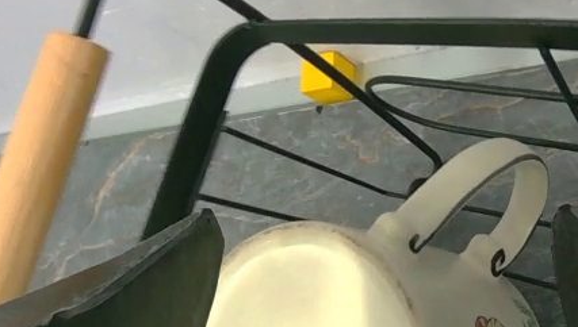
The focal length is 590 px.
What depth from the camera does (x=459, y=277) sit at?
19.4 centimetres

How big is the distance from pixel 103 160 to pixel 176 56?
0.473 ft

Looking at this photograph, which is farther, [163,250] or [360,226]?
[360,226]

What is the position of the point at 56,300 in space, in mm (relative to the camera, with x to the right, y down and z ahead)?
(-34, 21, 95)

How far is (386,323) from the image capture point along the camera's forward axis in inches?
6.38

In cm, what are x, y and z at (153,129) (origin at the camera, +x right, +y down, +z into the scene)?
(-10.4, -2.7, 48.5)

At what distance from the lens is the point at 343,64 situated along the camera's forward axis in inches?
14.85

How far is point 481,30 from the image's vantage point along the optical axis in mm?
147

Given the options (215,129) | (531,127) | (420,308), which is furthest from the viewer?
(531,127)

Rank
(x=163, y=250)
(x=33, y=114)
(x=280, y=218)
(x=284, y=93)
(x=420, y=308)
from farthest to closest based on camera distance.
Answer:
(x=284, y=93) → (x=280, y=218) → (x=33, y=114) → (x=420, y=308) → (x=163, y=250)

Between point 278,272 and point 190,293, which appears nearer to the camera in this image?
point 190,293

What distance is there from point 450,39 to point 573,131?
0.494ft

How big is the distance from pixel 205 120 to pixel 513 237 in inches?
5.07

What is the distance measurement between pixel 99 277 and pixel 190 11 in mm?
273

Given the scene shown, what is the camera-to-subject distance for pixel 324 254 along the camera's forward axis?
0.179m

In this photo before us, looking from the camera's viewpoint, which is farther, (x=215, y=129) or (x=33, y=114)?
(x=215, y=129)

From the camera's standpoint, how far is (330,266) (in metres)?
0.177

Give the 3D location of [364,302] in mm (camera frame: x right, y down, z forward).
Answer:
(22, 40, 167)

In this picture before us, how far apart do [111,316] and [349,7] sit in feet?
0.847

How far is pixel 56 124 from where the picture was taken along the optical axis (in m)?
0.184

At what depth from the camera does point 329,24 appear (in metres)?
0.180

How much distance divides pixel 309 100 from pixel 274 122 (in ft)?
0.100

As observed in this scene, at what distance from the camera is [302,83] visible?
1.275 feet
